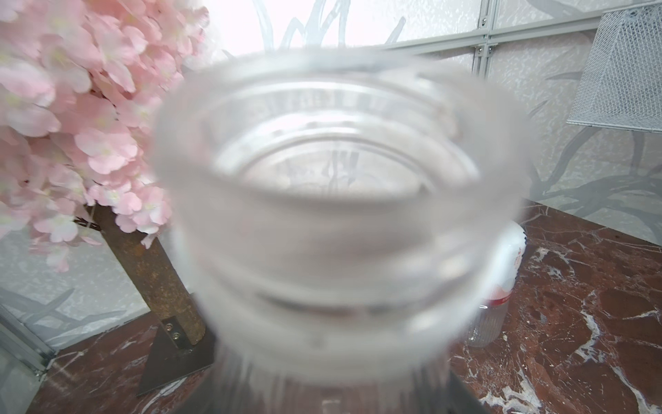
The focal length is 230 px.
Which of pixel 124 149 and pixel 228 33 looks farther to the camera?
pixel 228 33

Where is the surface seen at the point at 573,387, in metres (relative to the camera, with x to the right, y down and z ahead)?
(0.309, 0.217, 0.294)

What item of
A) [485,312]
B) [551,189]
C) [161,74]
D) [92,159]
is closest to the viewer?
[92,159]

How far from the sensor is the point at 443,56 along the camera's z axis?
64.3 centimetres

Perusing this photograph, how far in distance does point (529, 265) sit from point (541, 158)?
360 mm

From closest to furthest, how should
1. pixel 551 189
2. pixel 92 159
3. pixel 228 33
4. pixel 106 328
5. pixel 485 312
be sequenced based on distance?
pixel 92 159, pixel 485 312, pixel 228 33, pixel 106 328, pixel 551 189

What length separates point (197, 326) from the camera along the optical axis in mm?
409

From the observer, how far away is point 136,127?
0.753 ft

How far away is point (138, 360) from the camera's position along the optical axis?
40.8 centimetres

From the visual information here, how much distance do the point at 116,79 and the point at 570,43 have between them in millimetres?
843

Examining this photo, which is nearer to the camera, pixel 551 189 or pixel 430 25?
pixel 430 25

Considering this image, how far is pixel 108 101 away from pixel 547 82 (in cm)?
86.8

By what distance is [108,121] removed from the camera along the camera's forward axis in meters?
0.214

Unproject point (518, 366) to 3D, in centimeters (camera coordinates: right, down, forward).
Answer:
(26.1, 20.9, 32.2)

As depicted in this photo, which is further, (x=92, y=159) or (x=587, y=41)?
(x=587, y=41)

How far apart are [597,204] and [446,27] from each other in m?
0.567

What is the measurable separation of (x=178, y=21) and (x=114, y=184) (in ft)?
0.621

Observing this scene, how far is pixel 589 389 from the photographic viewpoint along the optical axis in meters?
0.291

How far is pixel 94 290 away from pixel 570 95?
1.142 meters

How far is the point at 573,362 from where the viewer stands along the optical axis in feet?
1.038

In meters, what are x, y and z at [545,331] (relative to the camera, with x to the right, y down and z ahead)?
(0.330, 0.180, 0.355)

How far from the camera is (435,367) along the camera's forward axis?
74 mm

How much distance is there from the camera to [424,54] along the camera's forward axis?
0.614m
